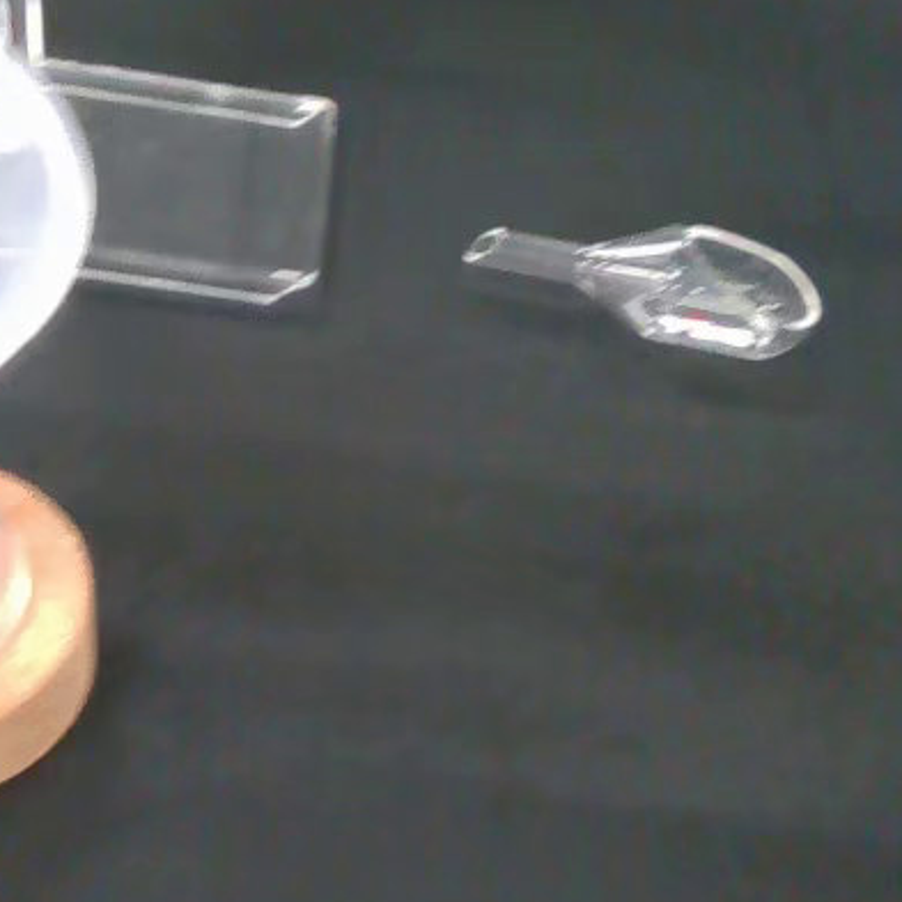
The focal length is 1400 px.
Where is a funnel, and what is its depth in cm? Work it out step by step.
Position in the image: (698, 288)
Opposite edges: (477, 239), (820, 315)
Size in the image = sqrt((820 - 477)**2 + (315 - 239)**2) = 351 px
Actual size ~ 11.2 cm
Distance = focal length * actual size / size in the image = 1400 * 11.2 / 351 = 44.7 cm
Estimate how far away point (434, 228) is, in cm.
46.1
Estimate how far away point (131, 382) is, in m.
0.40
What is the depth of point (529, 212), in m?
0.47
